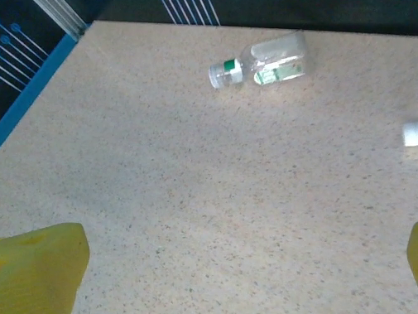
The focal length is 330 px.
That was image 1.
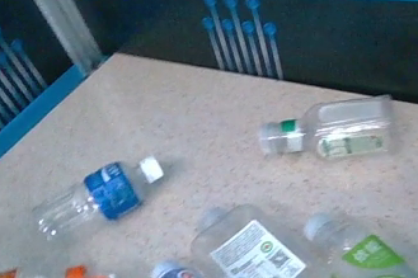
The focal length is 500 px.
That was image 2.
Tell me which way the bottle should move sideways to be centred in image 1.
left
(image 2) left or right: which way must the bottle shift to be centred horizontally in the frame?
left
